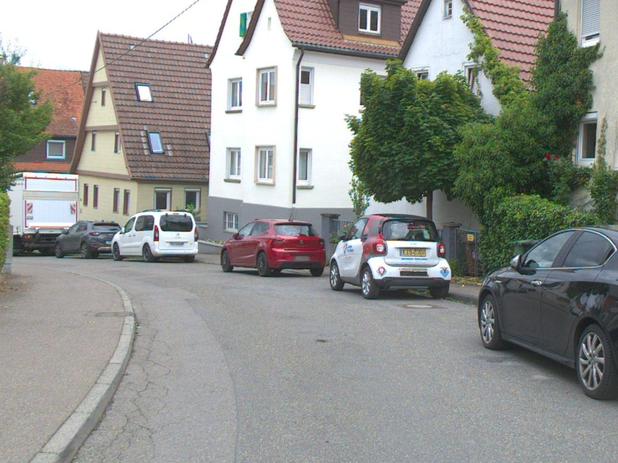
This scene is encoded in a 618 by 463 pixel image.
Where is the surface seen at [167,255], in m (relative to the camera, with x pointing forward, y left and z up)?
(30.61, 5.00, -0.79)

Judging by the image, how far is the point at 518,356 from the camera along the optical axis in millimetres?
9190

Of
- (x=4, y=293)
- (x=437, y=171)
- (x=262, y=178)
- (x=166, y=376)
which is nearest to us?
(x=166, y=376)

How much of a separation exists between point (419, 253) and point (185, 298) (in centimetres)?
440

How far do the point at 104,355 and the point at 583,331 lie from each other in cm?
454

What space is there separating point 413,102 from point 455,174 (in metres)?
1.98

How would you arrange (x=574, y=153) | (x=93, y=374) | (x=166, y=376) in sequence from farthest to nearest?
(x=574, y=153), (x=166, y=376), (x=93, y=374)

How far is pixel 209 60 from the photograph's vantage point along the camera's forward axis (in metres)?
38.5

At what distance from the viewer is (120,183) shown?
42.9m

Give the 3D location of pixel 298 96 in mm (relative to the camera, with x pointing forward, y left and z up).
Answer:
(30838, 383, 4687)

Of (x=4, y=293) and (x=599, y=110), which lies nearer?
(x=4, y=293)

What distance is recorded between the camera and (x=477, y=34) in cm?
2270

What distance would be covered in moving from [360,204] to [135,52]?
22.3 metres

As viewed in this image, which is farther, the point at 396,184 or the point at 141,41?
the point at 141,41

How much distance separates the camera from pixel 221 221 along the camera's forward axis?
124 ft

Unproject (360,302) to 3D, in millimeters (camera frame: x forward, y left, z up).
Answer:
(14719, -905, -1181)

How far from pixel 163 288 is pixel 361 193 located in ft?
32.0

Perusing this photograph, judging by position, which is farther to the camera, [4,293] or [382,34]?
[382,34]

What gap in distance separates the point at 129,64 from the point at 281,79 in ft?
48.8

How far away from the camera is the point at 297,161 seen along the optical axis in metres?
31.1

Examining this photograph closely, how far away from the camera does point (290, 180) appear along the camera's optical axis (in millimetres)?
31072

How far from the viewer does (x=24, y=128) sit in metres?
19.2

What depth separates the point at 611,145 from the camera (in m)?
16.3
